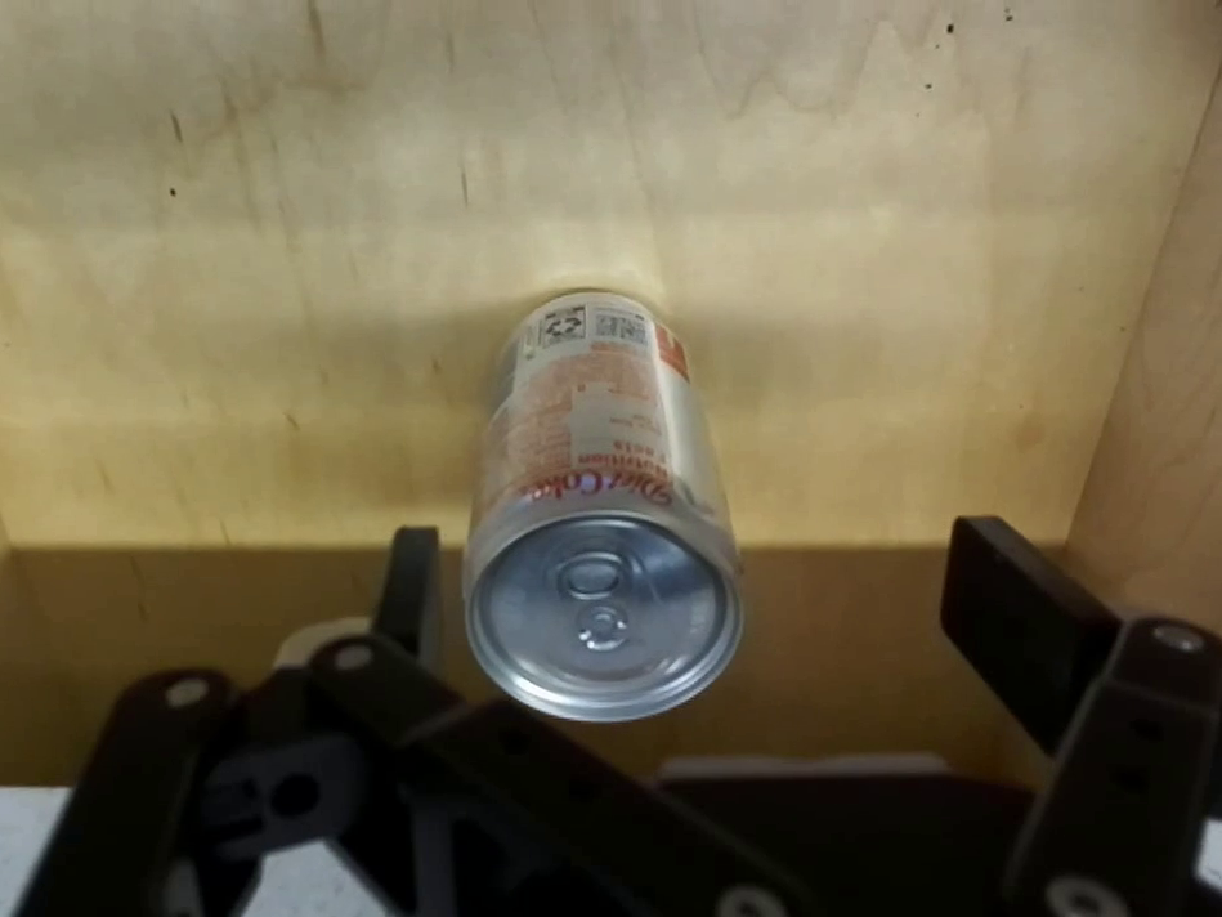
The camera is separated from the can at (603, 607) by 7 in.
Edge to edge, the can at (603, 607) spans 2 in.
